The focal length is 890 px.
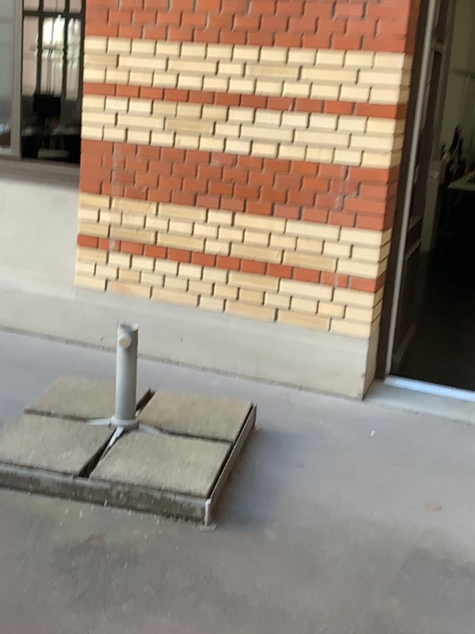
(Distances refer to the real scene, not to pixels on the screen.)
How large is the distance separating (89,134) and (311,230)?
1225 mm

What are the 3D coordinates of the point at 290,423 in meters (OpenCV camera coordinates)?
(0.22, 0.44, 3.79)

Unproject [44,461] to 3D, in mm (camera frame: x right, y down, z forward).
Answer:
(-664, 492, 3058)

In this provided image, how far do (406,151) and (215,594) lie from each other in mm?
2377

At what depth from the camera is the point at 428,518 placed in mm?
3068

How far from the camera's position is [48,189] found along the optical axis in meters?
4.74

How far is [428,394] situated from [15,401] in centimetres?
189

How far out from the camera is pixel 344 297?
4.11m

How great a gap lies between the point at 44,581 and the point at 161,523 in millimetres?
487

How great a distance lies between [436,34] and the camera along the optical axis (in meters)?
4.06

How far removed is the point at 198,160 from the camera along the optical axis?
421 cm

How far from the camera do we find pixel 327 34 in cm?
388

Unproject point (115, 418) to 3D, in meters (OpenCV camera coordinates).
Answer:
(-0.47, 0.39, 3.39)

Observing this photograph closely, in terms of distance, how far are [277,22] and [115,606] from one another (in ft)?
8.64

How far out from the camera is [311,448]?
3.56 meters

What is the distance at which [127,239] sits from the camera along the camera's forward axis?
4.44 meters

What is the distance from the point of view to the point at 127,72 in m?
4.24
